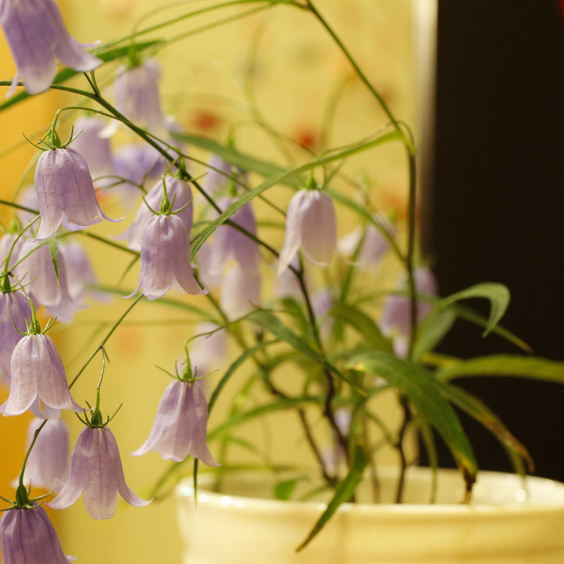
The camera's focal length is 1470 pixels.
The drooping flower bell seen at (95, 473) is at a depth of 13.8 inches.
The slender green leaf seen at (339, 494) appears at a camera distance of 15.1 inches.
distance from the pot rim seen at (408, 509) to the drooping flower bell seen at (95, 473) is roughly 3.7 inches
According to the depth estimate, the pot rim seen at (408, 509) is 15.4 inches from the camera.
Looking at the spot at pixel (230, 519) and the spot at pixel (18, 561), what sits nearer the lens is the spot at pixel (18, 561).
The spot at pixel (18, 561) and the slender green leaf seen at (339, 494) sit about 3.5 inches from each other.
